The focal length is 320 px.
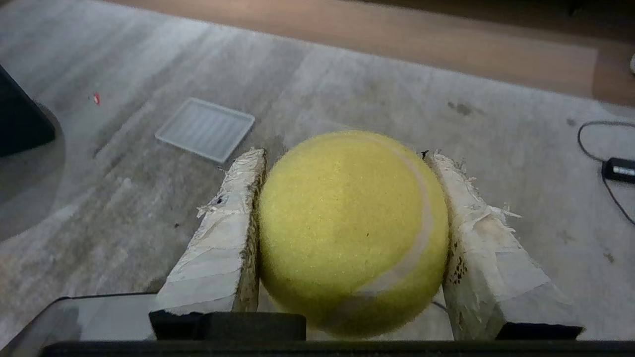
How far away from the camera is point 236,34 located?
125.2cm

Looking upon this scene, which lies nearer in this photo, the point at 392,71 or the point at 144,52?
the point at 392,71

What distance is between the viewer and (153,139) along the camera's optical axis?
3.253ft

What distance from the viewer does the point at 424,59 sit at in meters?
1.066

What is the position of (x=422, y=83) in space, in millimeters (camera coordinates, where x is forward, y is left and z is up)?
(1002, -330, 308)

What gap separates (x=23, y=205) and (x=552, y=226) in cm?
139.5

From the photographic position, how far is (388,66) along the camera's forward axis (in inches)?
41.69

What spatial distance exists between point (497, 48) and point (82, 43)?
5.357ft

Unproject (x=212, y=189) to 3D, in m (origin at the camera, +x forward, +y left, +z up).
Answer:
(0.864, 0.288, -0.025)

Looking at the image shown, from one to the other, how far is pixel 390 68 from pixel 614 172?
0.662 meters

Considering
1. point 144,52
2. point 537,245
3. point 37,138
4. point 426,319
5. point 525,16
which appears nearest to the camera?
point 426,319

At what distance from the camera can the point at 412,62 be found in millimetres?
1064

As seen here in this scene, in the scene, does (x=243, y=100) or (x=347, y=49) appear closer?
(x=243, y=100)

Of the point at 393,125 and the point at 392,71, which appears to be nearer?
the point at 393,125

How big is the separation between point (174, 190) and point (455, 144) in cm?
78.0

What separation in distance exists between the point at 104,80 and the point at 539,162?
1455mm

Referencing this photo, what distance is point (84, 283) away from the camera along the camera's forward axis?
760 mm

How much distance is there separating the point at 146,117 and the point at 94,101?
249 millimetres

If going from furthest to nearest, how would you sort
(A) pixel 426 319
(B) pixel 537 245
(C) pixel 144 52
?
(C) pixel 144 52 → (B) pixel 537 245 → (A) pixel 426 319

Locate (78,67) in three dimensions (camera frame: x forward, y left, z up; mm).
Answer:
(1247, 948, 448)

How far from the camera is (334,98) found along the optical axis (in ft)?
3.292

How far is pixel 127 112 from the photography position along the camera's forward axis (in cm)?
107.1

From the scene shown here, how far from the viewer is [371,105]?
3.188ft
